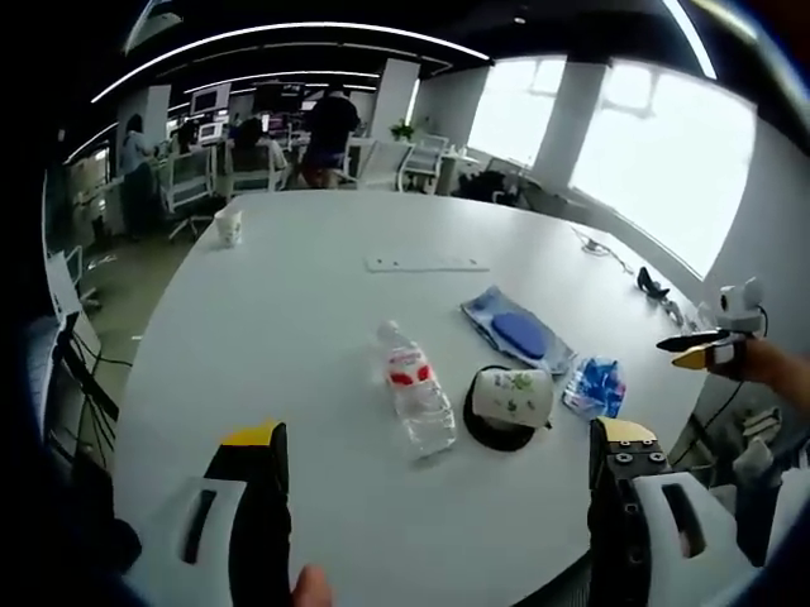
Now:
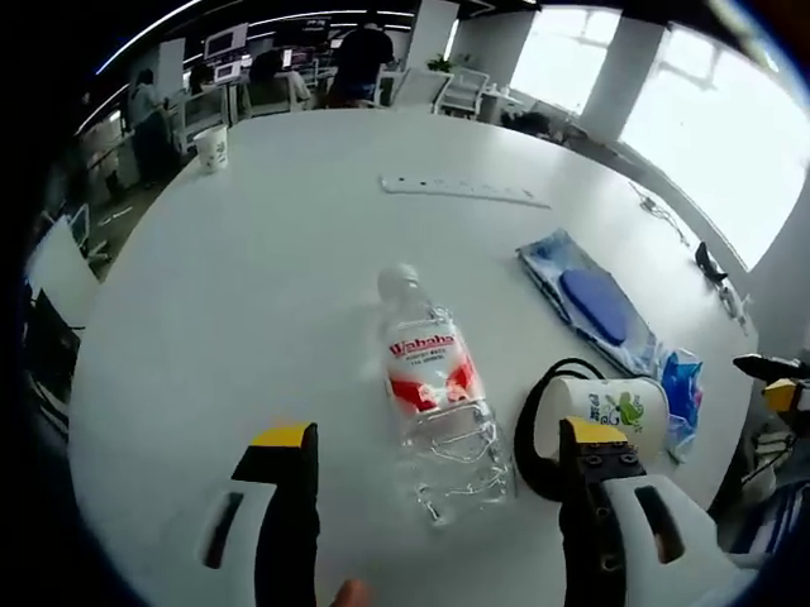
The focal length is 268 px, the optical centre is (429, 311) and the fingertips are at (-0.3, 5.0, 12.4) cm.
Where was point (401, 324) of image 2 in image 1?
[392, 350]
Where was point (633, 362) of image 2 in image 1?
[549, 368]
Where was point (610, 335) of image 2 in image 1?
[531, 353]
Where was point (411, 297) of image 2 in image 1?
[396, 337]
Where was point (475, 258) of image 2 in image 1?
[432, 314]
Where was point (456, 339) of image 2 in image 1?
[420, 354]
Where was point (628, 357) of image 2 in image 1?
[545, 365]
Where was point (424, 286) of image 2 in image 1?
[400, 333]
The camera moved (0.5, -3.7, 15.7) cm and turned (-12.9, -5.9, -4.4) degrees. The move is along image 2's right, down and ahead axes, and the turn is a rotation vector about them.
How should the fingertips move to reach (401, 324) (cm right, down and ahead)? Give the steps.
In image 1: (392, 350)
Lens distortion: small
Without the rotation = (392, 350) rotated by (12.9, 5.9, 4.4) degrees = (420, 287)
Parallax in y = 287 - 324 = -37 px
Pixels from centre = 287 - 311 = -24 px
Depth = (focal length × move down - pixels from centre × move ahead) / parallax = (268 × (-3.7) - (-24) × 15.7) / (-37) = (-991.6 - (-376.8)) / (-37) = -614.8 / (-37) = 16.6 cm
Right of the camera = (x - centre x) × depth / focal length = (401 - 429) × 16.6 / 268 = -1.7 cm
Down from the camera = (y - centre y) × depth / focal length = (324 - 311) × 16.6 / 268 = 0.8 cm
From the fingertips = (right, down, depth) - fingertips = (-1.7, 0.8, 16.6) - (-0.3, 5.0, 12.4) = (-1.4, -4.2, 4.2) cm
Between the fingers? no
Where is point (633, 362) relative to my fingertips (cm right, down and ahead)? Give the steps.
In image 1: (549, 368)
Lens distortion: too large to triangulate
Estimated depth ≈ 23.2 cm
Right of the camera ≈ 22.7 cm
Down from the camera ≈ 5.7 cm
From the fingertips = (right, down, depth) - fingertips = (22.7, 5.7, 23.2) - (-0.3, 5.0, 12.4) = (23.0, 0.7, 10.8) cm
Between the fingers? no
